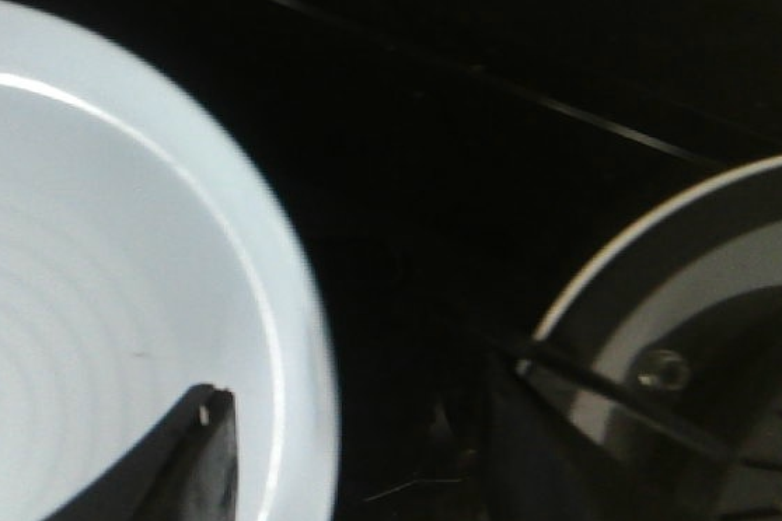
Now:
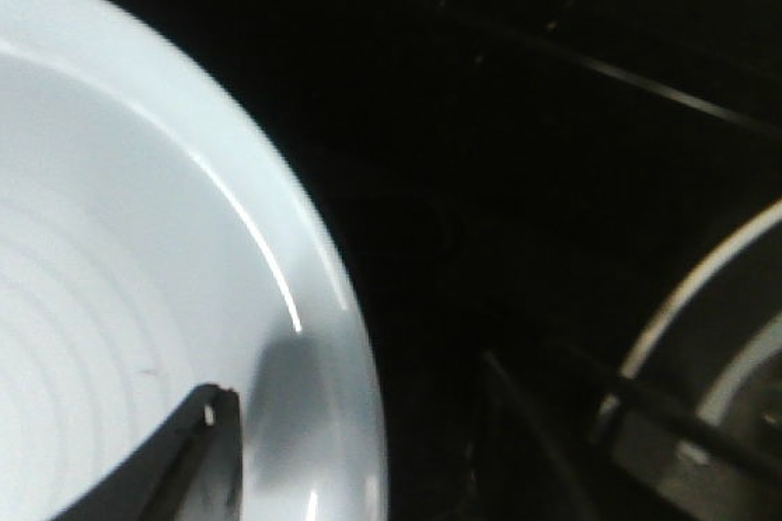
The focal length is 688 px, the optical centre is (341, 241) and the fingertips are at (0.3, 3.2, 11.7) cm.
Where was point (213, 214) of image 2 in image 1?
[200, 225]
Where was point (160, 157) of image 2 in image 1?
[152, 173]
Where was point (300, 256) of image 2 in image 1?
[276, 262]
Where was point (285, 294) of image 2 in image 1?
[262, 294]
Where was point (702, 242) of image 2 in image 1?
[593, 243]
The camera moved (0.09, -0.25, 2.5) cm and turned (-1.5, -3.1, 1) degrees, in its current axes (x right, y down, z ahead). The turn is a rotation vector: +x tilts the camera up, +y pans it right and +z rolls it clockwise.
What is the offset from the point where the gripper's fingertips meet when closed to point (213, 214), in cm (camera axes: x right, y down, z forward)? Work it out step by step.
Match in image 1: (200, 225)
Lens distortion: small
With the camera's turn undone = (200, 225) rotated by (1.5, 3.1, -1) degrees = (238, 209)
Parallax in x = 238 - 213 = 25 px
Pixels from centre = 238 - 341 = -103 px
Depth = (focal length * move right - pixels from centre * move ahead) / parallax = (688 * 0.09 - (-103) * 2.5) / 25 = (61.92 - (-257.5)) / 25 = 319.42 / 25 = 12.8 cm
Right of the camera = (x - centre x) * depth / focal length = (213 - 341) * 12.8 / 688 = -2.4 cm
Down from the camera = (y - centre y) * depth / focal length = (214 - 241) * 12.8 / 688 = -0.5 cm
Offset = (right, down, depth) - fingertips = (-2.4, -0.5, 12.8) - (0.3, 3.2, 11.7) = (-2.7, -3.7, 1.1) cm
Is that point where the fingertips would close? no
